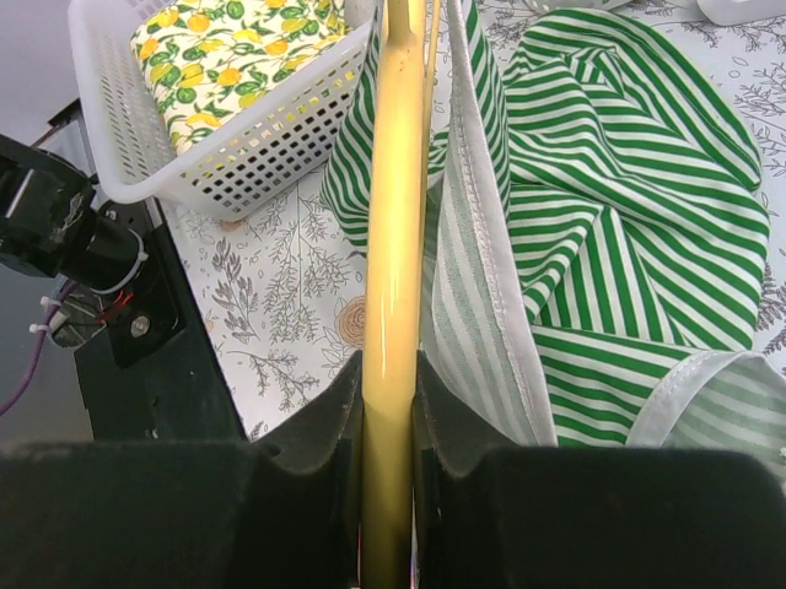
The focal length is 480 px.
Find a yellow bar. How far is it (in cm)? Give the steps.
Pixel: (391, 342)
Edge pixels: (366, 293), (418, 295)
Size in pixels = sqrt((418 - 366)^2 + (295 - 293)^2) = 52 px
Real size: about 1.1 cm
Distance from the camera = focal length * real size / size in pixels = 480 * 1.1 / 52 = 10.2 cm
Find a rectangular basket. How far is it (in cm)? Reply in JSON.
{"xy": [274, 141], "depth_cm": 35.3}
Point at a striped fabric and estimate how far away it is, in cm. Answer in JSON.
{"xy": [596, 328], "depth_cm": 22.7}
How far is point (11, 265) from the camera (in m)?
0.363
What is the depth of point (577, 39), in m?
0.357
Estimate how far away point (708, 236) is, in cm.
25.4
